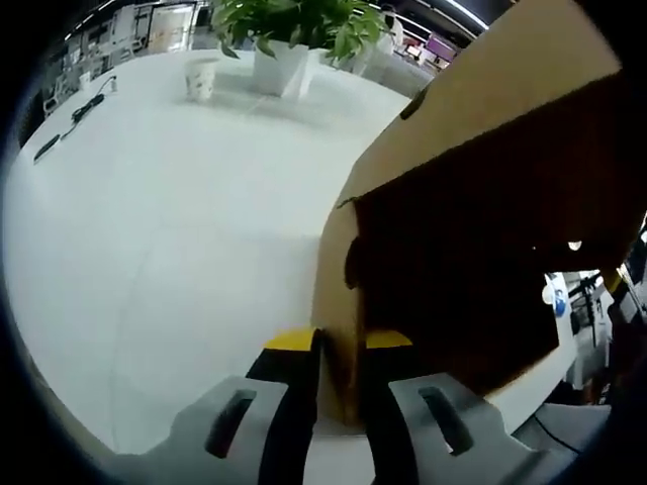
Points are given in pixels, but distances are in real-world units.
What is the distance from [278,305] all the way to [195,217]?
116 mm

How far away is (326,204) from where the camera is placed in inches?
9.40

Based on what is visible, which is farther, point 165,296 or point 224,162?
point 224,162

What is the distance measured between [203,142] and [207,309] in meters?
0.22

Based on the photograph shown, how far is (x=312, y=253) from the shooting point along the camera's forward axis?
19.8 centimetres

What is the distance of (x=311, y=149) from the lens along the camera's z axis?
29.5cm

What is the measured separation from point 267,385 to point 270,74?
0.48 meters

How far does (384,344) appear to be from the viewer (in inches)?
3.22

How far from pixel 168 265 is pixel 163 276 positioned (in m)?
0.01

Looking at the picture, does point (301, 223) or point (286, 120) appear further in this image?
point (286, 120)

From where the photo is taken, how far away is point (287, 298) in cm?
16.6

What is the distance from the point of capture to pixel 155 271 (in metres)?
0.14

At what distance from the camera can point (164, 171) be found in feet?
0.63

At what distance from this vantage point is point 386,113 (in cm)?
52.1

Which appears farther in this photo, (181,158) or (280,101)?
(280,101)

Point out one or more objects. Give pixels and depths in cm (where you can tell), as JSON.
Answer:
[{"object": "paper cup", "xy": [201, 77], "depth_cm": 25.5}, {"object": "white worktop", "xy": [172, 253], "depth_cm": 15.0}, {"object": "dark cable", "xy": [93, 104]}, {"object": "shoe box lid", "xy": [476, 112]}, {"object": "potted plant", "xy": [288, 40]}]

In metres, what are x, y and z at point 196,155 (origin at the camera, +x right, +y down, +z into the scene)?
(-0.174, -0.102, 0.221)

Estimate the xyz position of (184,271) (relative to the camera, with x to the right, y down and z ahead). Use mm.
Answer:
(-124, 31, 146)
